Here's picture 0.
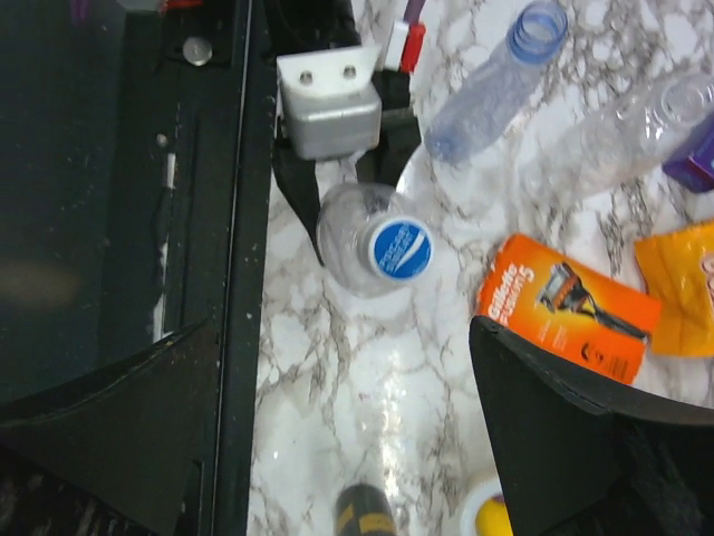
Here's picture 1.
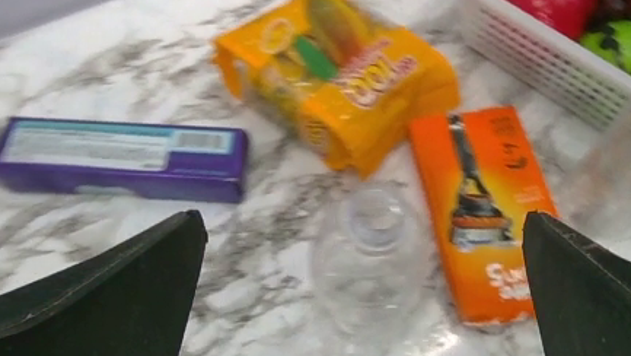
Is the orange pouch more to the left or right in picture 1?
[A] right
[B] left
[A]
